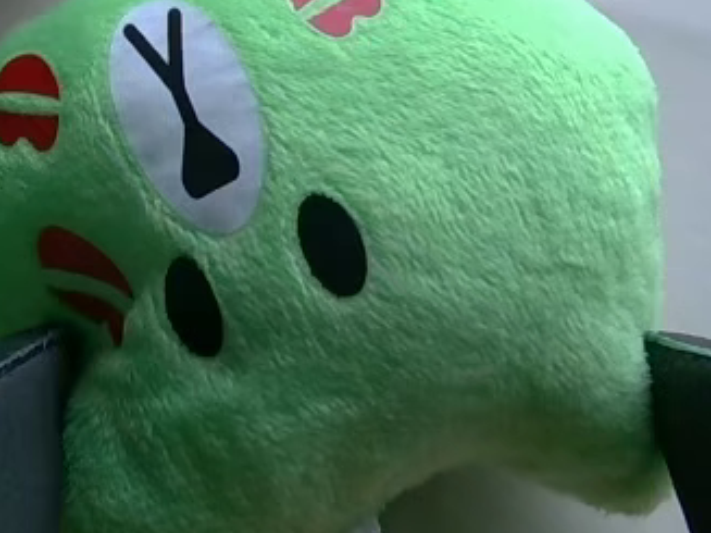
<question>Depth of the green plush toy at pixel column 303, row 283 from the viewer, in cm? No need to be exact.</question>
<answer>Approximately 9 centimeters</answer>
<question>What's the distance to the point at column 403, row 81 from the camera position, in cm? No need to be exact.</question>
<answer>Approximately 9 centimeters</answer>
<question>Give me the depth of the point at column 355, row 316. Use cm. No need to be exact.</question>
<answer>Approximately 9 centimeters</answer>
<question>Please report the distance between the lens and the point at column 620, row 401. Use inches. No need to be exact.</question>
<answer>Approximately 4 inches</answer>
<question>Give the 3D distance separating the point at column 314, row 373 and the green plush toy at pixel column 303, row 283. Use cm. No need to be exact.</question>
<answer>Approximately 1 centimeter</answer>
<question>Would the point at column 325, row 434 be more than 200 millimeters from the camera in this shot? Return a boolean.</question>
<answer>False</answer>
